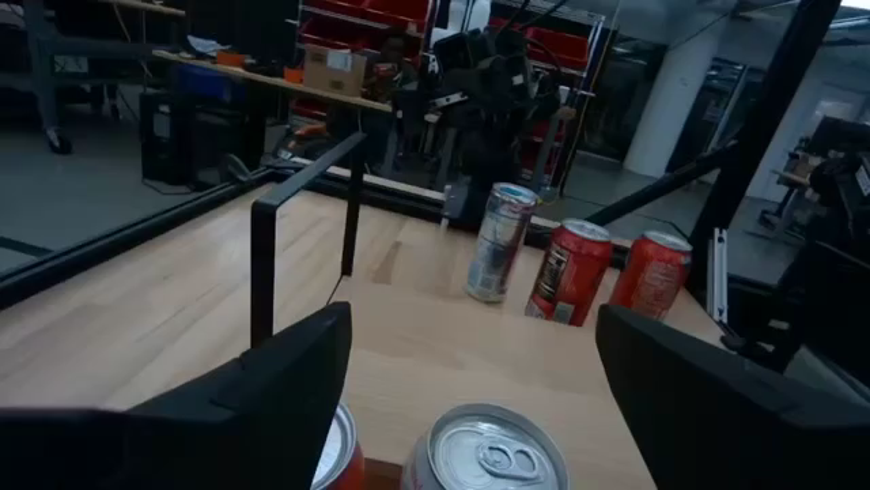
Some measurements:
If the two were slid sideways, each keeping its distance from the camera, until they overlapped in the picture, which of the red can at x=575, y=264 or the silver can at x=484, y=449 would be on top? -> the silver can
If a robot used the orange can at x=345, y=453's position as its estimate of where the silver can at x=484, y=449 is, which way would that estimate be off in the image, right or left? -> left
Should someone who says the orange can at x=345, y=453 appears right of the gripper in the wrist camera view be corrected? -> yes
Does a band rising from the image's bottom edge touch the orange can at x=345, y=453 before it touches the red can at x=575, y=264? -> yes
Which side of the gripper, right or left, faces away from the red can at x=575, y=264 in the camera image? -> left
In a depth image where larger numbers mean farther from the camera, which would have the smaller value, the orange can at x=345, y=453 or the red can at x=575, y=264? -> the orange can
